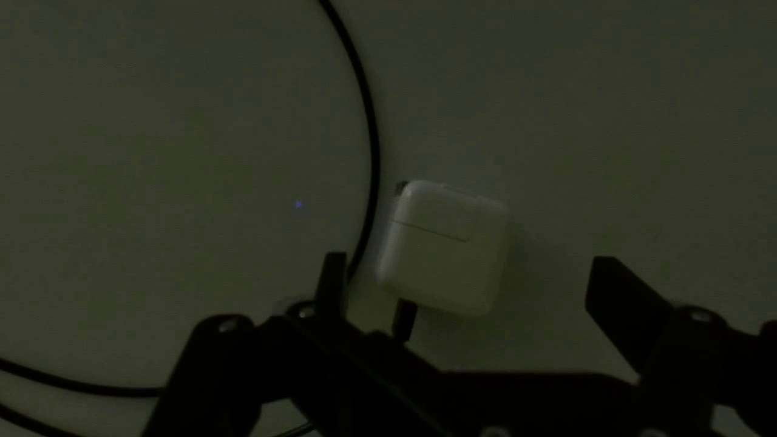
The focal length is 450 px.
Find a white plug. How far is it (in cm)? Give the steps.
Position in the image: (446, 243)
Edge pixels: (388, 231), (503, 266)
Size in pixels = sqrt((503 - 388)**2 + (266 - 231)**2) = 120 px
Actual size ~ 4.6 cm
Distance from the camera = focal length * actual size / size in pixels = 450 * 4.6 / 120 = 17.2 cm
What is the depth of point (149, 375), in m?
0.188
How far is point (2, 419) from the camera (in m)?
0.182
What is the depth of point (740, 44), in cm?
21.1
